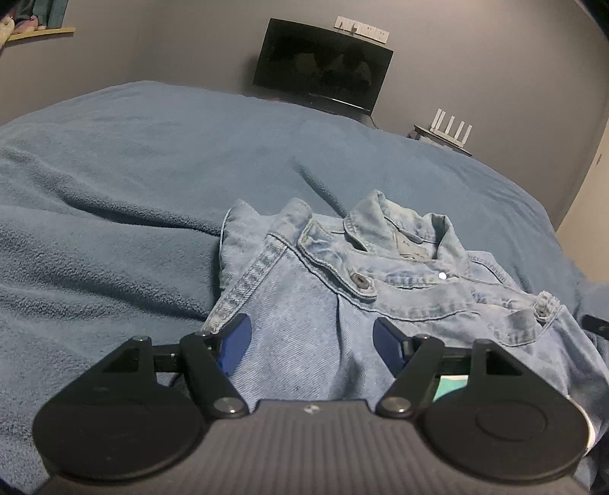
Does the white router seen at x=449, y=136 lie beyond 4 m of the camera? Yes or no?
No
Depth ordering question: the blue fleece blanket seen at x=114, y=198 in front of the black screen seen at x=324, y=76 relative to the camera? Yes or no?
Yes
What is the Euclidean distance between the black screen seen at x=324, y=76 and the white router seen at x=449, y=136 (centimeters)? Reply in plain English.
The white router seen at x=449, y=136 lies at a distance from the black screen seen at x=324, y=76 of about 98.7 cm.
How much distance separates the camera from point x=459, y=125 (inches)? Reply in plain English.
In camera coordinates, point x=459, y=125 has a depth of 67.6 in.
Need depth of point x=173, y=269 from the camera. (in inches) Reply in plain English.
Looking through the camera, point x=173, y=269 is about 8.6 in away.
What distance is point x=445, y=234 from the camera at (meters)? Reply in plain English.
From the lens, point x=445, y=234 is about 0.399 m away.
